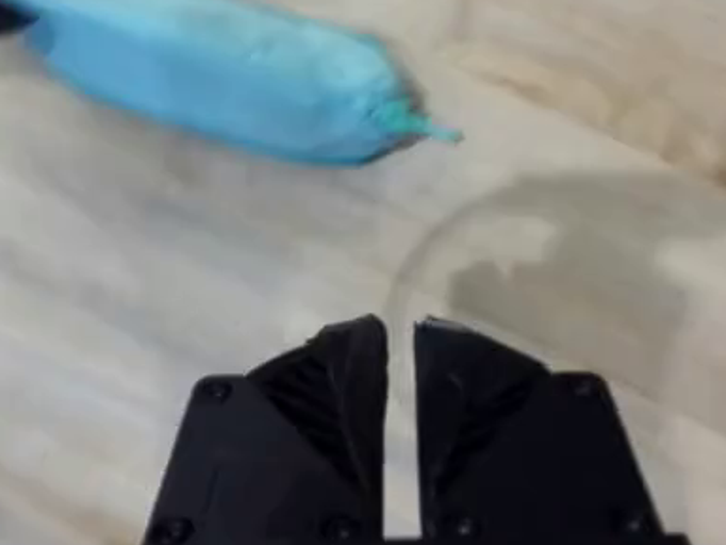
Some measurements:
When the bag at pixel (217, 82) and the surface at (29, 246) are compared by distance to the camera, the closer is the bag at pixel (217, 82).
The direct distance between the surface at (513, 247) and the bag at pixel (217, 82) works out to twenty centimetres.
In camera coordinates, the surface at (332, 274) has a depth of forty-five centimetres.
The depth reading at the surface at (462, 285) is forty-three centimetres.
